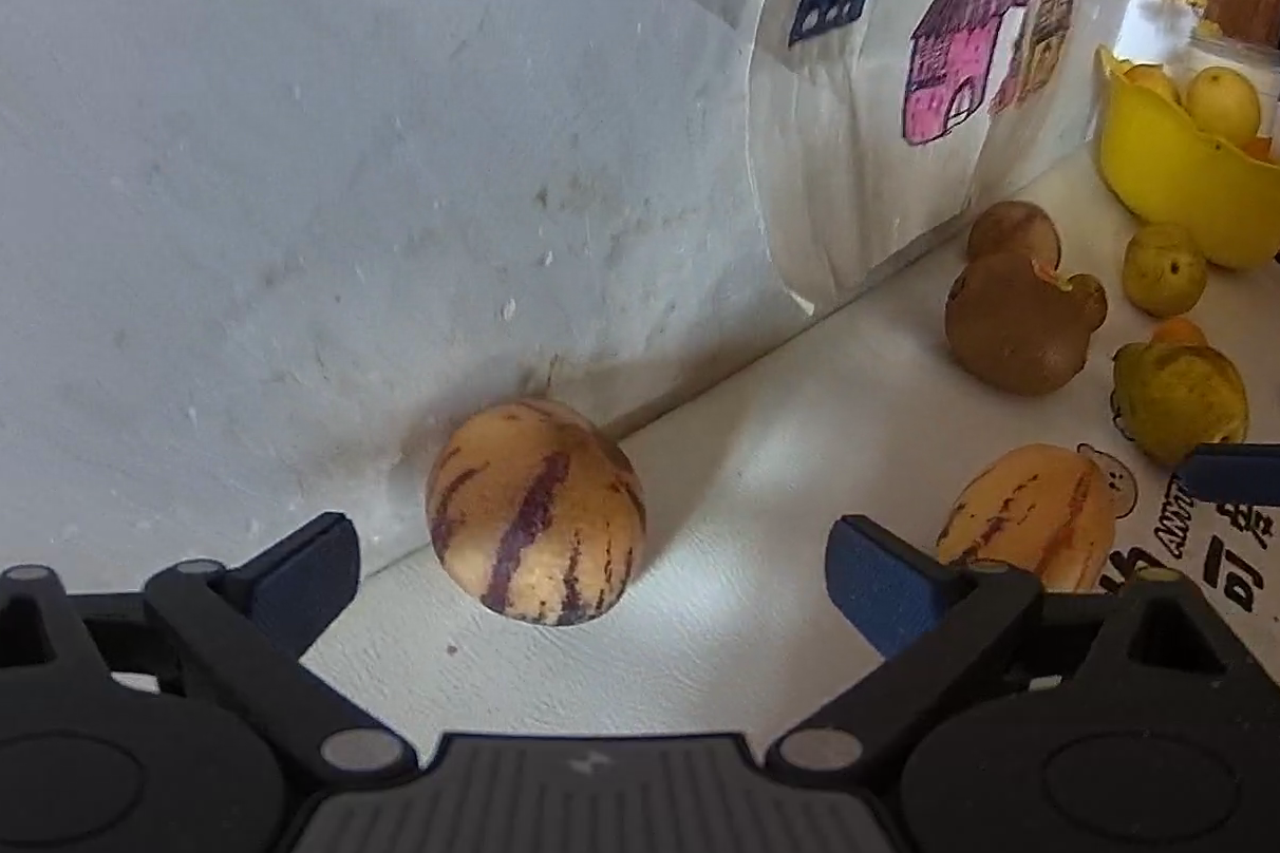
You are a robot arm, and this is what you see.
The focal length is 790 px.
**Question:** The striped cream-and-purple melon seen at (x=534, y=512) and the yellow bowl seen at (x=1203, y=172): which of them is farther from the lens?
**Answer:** the yellow bowl

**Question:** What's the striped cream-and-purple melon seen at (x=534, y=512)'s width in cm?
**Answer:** 5.0 centimetres

